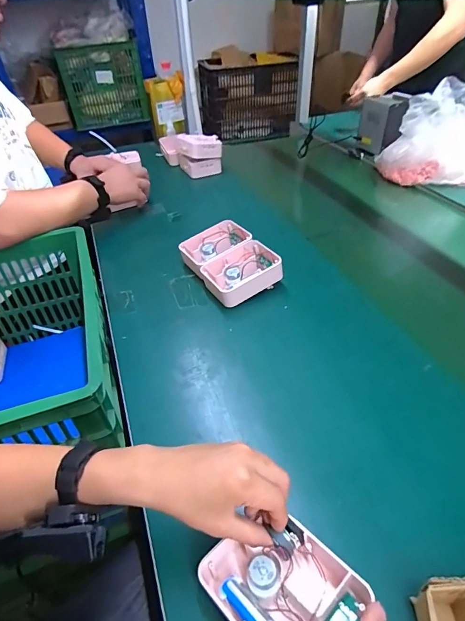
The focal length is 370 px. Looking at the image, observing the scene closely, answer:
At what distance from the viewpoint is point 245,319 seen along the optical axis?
0.640 meters

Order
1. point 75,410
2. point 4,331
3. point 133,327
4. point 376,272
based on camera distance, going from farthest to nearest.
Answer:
point 4,331
point 376,272
point 133,327
point 75,410

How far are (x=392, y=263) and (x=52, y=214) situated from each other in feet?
2.316

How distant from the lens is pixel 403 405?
1.639ft

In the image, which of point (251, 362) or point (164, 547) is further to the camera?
point (251, 362)

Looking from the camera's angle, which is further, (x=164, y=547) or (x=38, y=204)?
(x=38, y=204)

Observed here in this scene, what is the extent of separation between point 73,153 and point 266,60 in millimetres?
1783

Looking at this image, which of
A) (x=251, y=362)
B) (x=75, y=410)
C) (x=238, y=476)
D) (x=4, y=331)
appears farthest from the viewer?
(x=4, y=331)

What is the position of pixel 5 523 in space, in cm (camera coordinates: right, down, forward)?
(-21.6, 20.4, 34.1)

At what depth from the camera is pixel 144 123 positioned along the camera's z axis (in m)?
2.409

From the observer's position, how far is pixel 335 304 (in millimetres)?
648

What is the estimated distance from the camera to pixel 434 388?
515mm

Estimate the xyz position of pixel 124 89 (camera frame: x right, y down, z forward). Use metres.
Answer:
(-0.645, -1.296, 2.275)

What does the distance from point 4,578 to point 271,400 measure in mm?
583

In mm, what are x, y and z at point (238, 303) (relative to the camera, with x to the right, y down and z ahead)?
(10, -8, 661)

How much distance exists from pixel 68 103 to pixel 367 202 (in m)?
1.966

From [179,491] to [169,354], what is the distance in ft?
1.046

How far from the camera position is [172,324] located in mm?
648

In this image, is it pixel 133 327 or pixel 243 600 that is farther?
pixel 133 327

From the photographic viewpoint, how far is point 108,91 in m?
2.207

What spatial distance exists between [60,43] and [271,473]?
2513 mm

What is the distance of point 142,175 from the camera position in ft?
3.116

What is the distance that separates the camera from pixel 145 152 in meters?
1.315
